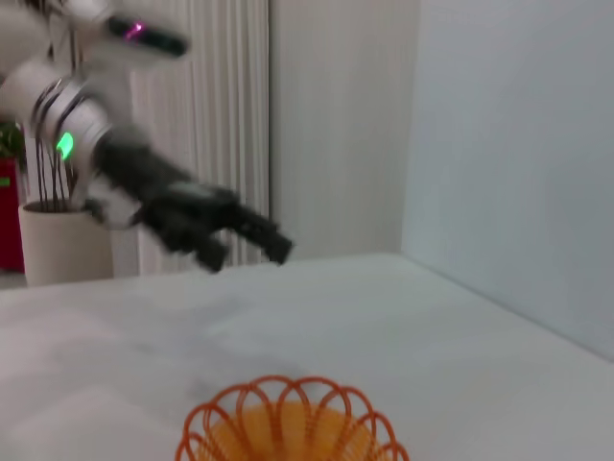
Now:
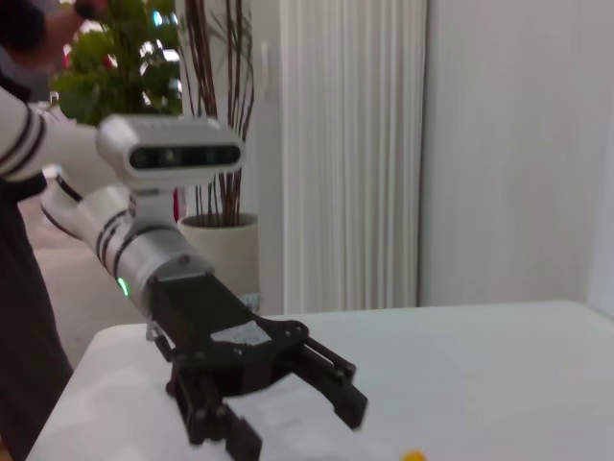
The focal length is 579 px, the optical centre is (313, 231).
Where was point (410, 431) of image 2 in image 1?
[255, 354]
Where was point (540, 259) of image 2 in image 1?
[373, 226]
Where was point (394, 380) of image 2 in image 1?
[244, 320]
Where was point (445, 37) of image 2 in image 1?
[288, 27]
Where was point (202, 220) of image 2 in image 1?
[47, 206]
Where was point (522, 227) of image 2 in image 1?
[358, 199]
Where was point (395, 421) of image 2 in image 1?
[244, 348]
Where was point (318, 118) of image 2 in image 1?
[169, 99]
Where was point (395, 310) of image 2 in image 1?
[246, 268]
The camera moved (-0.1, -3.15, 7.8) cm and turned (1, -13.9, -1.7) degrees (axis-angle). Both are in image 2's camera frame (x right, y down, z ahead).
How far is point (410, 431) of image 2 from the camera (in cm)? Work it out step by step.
In image 1: (255, 354)
Lens distortion: small
Without the rotation = (255, 354) rotated by (-1, 13.9, 1.7) degrees = (392, 366)
Disparity in y = 366 - 431 = -65 px
Pixels from centre = 366 - 231 = 135 px
Depth = (focal length · move down - pixels from centre · move ahead) / disparity = (579 · (-3.15) - 135 · 7.8) / (-65) = (-1823.85 - 1053) / (-65) = -2876.85 / (-65) = 44.3 cm
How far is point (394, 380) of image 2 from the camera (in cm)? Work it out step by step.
In image 1: (244, 320)
Lens distortion: small
Without the rotation = (244, 320) rotated by (-1, 13.9, 1.7) degrees = (382, 330)
Disparity in y = 330 - 380 = -50 px
Pixels from centre = 330 - 231 = 99 px
Depth = (focal length · move down - pixels from centre · move ahead) / disparity = (579 · (-3.15) - 99 · 7.8) / (-50) = (-1823.85 - 772.2) / (-50) = -2596.05 / (-50) = 51.9 cm
